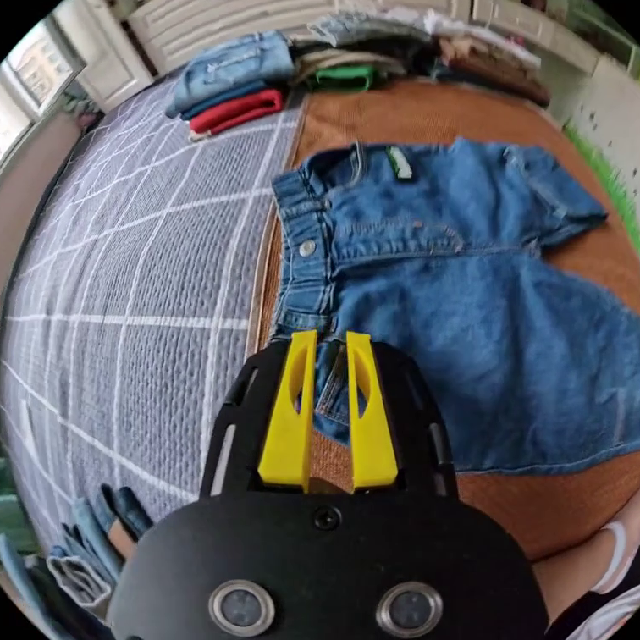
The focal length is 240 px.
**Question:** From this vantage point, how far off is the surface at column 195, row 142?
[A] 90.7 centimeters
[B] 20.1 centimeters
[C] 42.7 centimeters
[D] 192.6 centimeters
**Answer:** C

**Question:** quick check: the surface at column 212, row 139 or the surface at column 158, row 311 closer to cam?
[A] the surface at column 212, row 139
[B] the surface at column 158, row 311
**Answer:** B

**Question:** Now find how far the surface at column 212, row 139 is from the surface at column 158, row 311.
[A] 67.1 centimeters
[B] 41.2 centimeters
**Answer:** B

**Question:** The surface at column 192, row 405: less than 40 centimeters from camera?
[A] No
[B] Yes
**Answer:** B

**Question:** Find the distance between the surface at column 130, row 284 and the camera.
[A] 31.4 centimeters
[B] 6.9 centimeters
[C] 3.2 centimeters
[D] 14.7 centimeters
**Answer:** A

